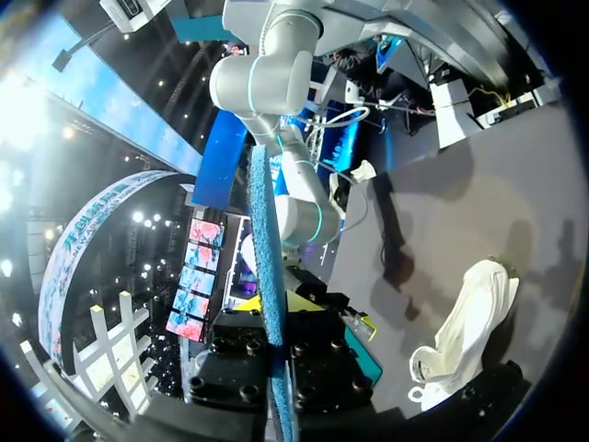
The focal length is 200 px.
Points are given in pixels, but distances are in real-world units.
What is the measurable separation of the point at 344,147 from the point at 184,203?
19.086 ft

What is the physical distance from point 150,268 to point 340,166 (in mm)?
5998

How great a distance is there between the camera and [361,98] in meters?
1.360

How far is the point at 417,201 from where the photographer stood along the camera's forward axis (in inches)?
17.75

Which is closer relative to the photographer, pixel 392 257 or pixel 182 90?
pixel 392 257

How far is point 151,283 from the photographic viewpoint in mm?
4930

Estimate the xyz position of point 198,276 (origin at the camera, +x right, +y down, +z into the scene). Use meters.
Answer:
(-3.132, 1.966, 6.114)

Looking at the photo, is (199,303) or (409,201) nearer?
(409,201)

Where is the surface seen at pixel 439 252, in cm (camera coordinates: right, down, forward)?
(34.1, 7.3, 33.7)

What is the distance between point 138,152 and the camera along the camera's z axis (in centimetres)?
351.9

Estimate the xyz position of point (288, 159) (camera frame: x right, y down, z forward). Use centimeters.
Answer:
(0.1, -15.9, 49.5)

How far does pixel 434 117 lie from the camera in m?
1.116

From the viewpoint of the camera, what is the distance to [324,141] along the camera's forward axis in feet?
7.583

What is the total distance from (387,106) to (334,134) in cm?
112.8

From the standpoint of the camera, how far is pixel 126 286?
370.8 centimetres

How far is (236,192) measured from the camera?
2.526 meters

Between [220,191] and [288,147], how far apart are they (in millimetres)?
1929

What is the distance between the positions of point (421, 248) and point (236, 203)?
2.409 metres

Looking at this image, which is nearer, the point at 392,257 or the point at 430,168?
the point at 430,168

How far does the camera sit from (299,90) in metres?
0.285

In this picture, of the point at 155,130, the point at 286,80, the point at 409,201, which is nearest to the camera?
the point at 286,80

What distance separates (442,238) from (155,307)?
24.182 ft

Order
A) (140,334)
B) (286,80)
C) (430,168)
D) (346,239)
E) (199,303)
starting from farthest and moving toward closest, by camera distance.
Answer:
(199,303) > (140,334) > (346,239) > (430,168) > (286,80)
